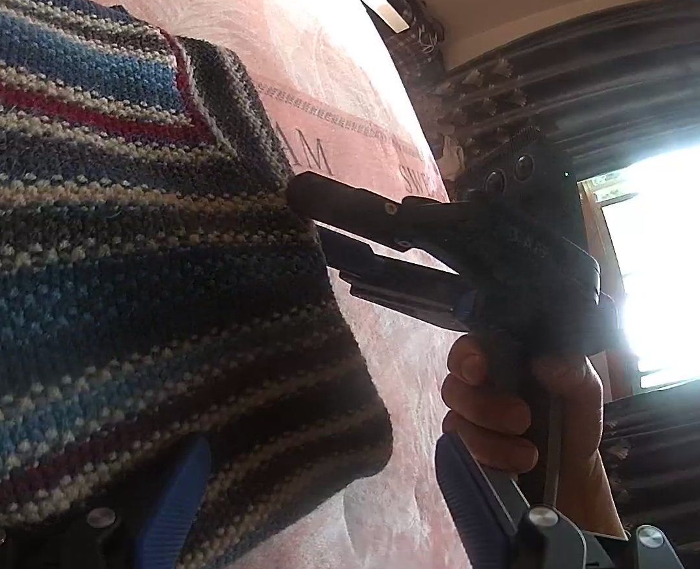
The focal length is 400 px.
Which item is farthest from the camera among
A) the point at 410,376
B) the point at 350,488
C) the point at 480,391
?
the point at 410,376

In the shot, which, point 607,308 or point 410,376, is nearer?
point 607,308

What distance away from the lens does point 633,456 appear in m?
1.754

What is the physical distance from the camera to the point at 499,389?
5.78 inches

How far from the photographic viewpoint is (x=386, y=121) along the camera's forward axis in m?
0.520

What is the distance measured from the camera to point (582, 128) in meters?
1.974

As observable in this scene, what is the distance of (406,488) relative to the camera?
28.4 cm

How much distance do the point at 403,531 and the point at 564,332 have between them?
8.64 inches

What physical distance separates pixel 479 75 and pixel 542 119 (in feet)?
1.609

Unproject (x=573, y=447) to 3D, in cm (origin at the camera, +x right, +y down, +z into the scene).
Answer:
(9.9, 6.7, 14.5)

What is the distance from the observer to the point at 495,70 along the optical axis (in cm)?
219.0

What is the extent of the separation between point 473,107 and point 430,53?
17.82 inches

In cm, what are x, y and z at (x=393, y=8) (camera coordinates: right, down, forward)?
(19.2, -113.5, 134.9)

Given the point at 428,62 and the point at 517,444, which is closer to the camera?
the point at 517,444

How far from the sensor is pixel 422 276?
0.175 m

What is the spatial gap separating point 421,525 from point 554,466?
0.640 ft

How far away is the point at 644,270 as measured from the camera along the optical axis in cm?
198.1

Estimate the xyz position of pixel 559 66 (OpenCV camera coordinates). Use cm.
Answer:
(130.1, -139.8, 197.9)

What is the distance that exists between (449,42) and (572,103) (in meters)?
0.925

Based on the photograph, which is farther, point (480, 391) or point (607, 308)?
point (480, 391)

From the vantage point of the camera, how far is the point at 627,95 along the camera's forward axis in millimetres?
1786

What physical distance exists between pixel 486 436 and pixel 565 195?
9.8 cm

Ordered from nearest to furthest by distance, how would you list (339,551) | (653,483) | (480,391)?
(480,391) < (339,551) < (653,483)
